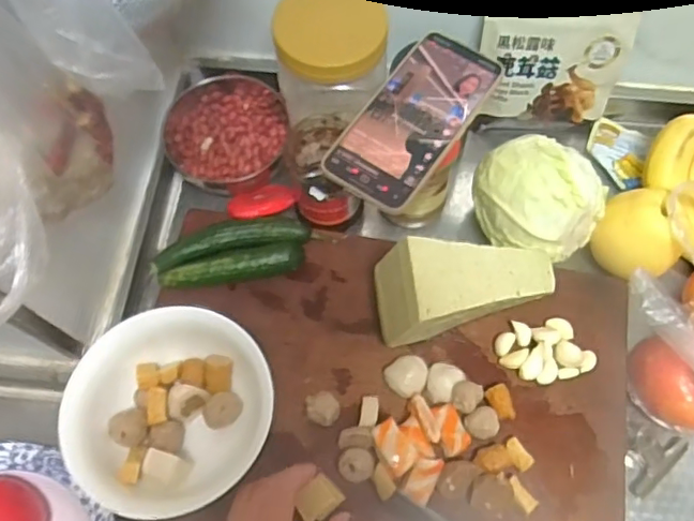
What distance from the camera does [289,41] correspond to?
48.4cm

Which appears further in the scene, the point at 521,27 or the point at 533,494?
the point at 521,27

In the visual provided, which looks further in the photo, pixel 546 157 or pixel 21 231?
pixel 546 157

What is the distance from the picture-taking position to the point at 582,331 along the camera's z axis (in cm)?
52.1

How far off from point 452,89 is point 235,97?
239 millimetres

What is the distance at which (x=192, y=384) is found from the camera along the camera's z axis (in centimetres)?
48.7

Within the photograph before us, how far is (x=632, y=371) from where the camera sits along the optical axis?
504mm

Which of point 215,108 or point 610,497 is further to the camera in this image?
point 215,108

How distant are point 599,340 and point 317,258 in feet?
0.838

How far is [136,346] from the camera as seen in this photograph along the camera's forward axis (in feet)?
1.592

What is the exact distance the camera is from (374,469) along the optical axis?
0.473 meters

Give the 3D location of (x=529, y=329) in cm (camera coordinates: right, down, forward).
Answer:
(15.5, 5.9, 51.4)

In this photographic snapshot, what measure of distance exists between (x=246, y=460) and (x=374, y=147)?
0.812 feet

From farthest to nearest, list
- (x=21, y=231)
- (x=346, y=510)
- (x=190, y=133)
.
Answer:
(x=190, y=133) > (x=346, y=510) > (x=21, y=231)

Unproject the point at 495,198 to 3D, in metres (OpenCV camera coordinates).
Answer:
(0.126, -0.052, 0.515)

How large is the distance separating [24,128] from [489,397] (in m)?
0.373

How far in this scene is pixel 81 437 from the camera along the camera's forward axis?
0.454 metres

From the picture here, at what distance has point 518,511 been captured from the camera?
0.469 m

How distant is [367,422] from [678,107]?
460 mm

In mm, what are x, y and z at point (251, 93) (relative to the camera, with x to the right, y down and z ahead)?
(-96, -167, 626)

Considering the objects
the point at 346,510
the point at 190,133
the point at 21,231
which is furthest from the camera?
the point at 190,133

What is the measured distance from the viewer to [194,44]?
635 mm

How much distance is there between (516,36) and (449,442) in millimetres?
356
